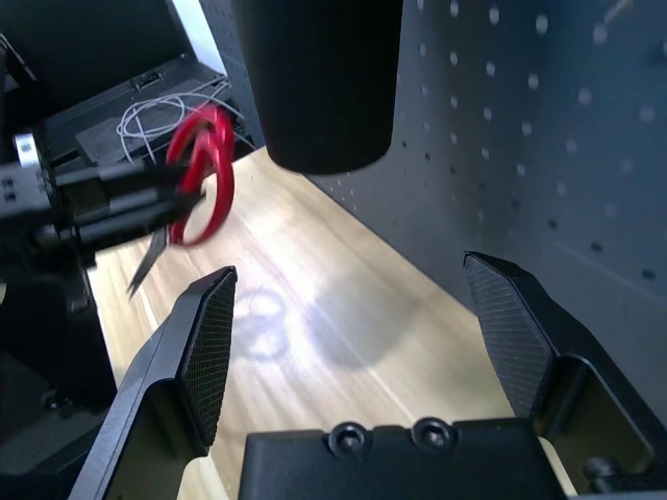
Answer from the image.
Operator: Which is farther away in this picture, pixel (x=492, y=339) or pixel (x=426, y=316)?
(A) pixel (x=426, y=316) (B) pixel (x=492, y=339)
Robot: (A)
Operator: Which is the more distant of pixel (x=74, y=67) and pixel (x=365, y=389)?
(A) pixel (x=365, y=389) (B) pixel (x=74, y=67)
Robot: (B)
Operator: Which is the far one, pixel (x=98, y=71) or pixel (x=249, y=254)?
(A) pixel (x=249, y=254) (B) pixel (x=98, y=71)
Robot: (B)
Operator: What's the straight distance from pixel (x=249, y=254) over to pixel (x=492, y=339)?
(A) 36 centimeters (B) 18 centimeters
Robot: (A)
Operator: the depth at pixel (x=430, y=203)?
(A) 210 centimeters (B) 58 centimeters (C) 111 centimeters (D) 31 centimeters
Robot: (D)
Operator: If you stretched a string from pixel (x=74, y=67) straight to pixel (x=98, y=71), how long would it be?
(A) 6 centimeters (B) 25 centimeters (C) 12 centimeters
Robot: (A)
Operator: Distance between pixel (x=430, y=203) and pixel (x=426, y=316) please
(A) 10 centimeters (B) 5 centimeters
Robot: (A)
